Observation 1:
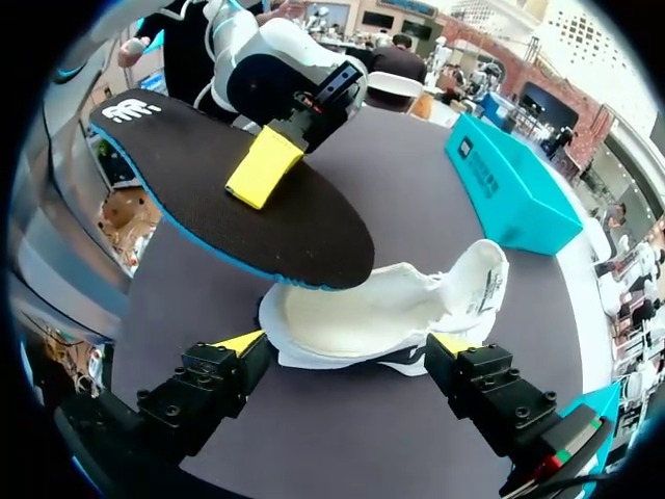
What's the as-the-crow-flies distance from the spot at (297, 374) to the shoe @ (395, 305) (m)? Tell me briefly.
Somewhere around 0.137 m.
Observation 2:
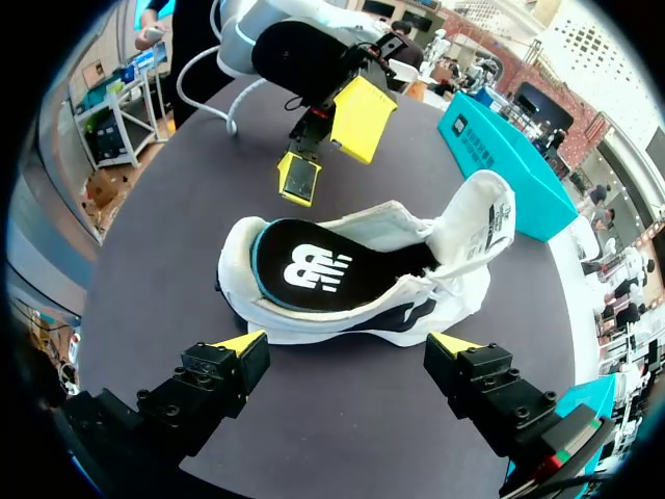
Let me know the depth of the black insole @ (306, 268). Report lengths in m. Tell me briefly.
0.140 m from the camera.
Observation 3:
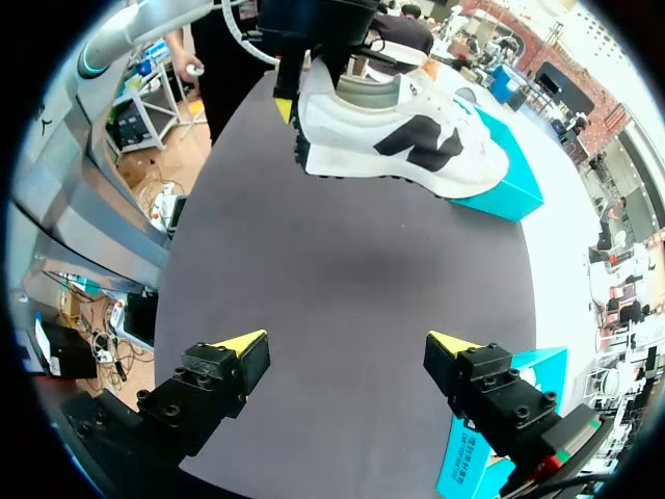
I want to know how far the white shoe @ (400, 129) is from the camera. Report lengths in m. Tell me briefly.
About 0.176 m.
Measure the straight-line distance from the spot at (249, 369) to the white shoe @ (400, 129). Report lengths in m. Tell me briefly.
About 0.215 m.
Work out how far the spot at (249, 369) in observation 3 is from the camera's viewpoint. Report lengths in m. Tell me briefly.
I'd say 0.082 m.
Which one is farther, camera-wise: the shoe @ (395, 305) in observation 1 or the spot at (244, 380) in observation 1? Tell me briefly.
Probably the shoe @ (395, 305) in observation 1.
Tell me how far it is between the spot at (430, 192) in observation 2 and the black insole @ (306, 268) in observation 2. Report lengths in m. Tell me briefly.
Best guess: 0.305 m.
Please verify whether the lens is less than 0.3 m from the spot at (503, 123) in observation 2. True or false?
False
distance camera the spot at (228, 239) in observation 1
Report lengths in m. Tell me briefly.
About 0.081 m.
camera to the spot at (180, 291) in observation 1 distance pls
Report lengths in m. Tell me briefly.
Roughly 0.240 m from the viewpoint.
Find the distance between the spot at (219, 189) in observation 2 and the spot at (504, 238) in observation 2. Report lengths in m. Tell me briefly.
Around 0.320 m, point to point.
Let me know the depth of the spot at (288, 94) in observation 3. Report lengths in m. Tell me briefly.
The spot at (288, 94) in observation 3 sits about 0.168 m away.
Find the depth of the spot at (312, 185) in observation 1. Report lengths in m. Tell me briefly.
Looks like 0.132 m.
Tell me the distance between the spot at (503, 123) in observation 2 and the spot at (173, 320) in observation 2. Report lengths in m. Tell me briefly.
That's roughly 0.882 m.
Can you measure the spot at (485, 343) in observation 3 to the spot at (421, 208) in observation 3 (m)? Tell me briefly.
Approximately 0.364 m.
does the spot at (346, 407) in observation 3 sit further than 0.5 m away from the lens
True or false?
False
